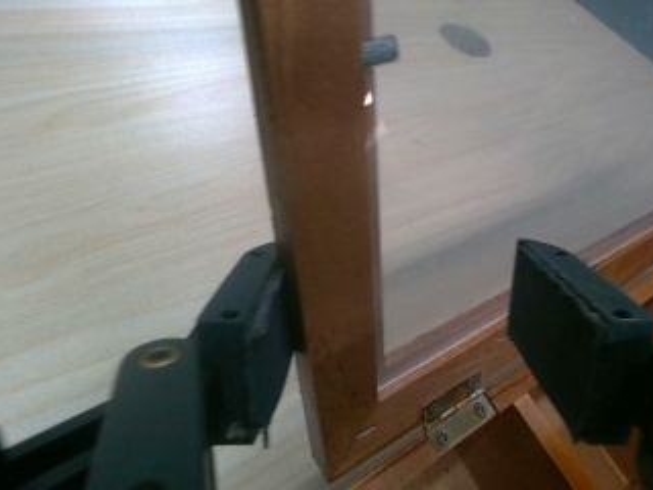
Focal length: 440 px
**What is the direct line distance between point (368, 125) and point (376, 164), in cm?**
0.7 cm

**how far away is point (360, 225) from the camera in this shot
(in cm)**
7.8 cm

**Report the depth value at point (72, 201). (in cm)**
19.7 cm

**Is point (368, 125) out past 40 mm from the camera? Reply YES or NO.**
YES

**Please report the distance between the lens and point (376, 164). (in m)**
0.079 m

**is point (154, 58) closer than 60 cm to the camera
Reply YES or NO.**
YES

